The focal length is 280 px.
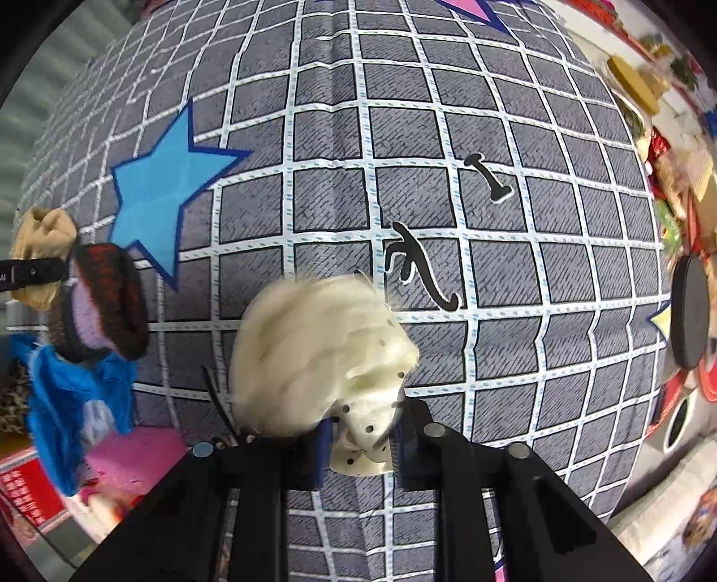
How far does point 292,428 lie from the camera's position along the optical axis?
7.3 cm

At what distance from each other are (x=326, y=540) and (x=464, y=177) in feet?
0.750

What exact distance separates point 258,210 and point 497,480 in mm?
149

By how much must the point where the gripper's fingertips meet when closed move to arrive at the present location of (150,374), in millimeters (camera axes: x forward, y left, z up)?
(1, 131, -6)

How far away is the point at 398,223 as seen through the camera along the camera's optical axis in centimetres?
12.4

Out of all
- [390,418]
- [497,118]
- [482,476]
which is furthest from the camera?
[497,118]

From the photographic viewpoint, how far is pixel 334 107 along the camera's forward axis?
0.402ft

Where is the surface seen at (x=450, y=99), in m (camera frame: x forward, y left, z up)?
(0.120, -0.051, 0.118)

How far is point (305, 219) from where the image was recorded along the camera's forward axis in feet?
0.408

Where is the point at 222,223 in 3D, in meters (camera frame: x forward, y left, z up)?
(0.127, 0.072, 0.043)

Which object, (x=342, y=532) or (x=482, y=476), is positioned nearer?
(x=482, y=476)

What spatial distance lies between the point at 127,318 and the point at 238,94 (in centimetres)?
14.9

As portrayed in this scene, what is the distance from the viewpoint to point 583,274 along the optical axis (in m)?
0.118

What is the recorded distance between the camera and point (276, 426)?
0.072 metres

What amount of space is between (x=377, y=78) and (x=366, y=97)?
0.062ft

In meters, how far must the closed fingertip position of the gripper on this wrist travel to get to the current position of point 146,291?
0.138

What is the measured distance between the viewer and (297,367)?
0.224ft

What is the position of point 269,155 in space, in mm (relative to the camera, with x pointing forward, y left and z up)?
(124, 49, 79)

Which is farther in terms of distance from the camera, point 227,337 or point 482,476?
point 227,337

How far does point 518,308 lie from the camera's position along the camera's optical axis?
121 millimetres

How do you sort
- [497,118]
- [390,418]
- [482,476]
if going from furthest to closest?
1. [497,118]
2. [390,418]
3. [482,476]

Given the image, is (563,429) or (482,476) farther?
(563,429)

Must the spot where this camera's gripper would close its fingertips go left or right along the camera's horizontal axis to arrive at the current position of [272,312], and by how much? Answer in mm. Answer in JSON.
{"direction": "left", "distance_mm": 27}

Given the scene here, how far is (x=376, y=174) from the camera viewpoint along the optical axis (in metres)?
0.123

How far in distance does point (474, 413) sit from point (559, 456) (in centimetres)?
8.1

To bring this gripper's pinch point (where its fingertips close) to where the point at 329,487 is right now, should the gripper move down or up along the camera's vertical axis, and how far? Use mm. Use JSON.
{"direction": "down", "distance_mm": 63}

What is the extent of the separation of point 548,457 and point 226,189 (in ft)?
0.805
